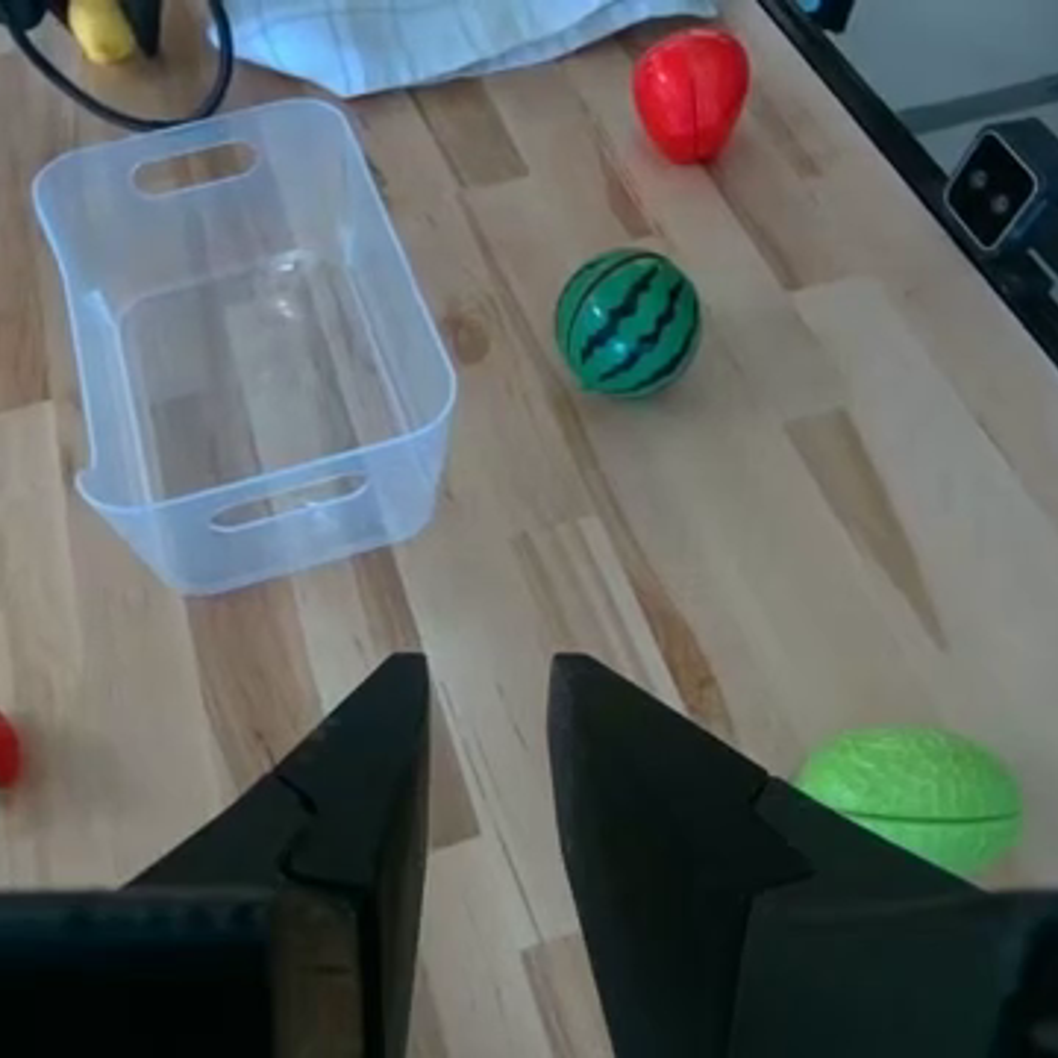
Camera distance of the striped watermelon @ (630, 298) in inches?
15.5 inches or so.

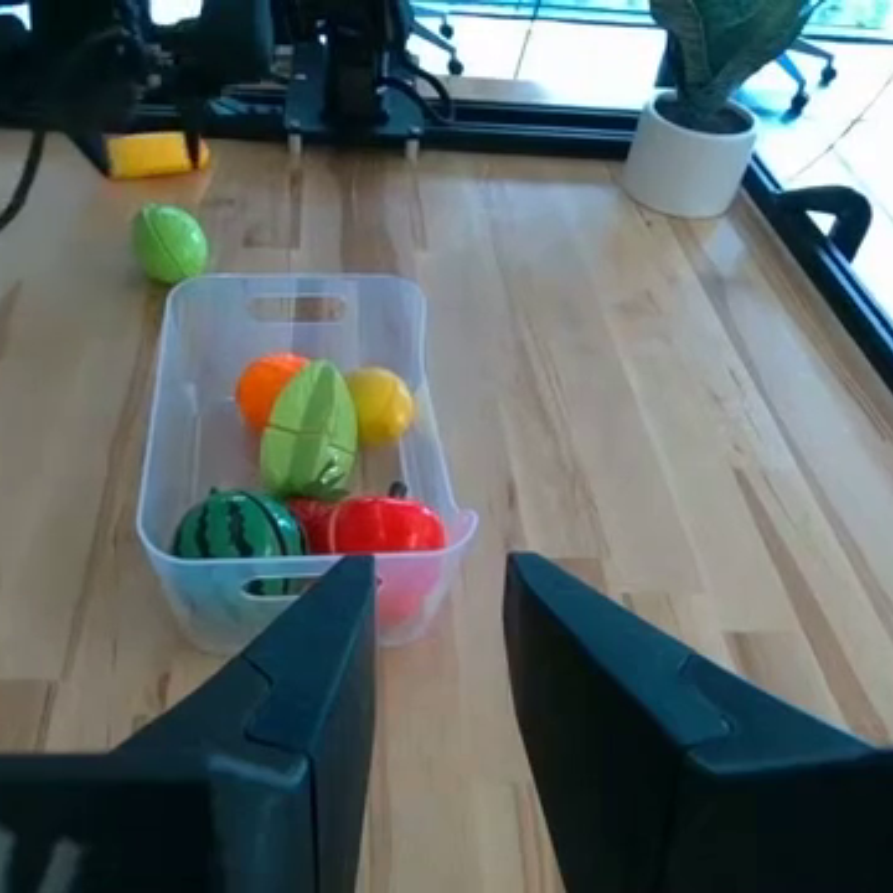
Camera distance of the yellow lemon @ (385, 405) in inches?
16.4 inches or so.

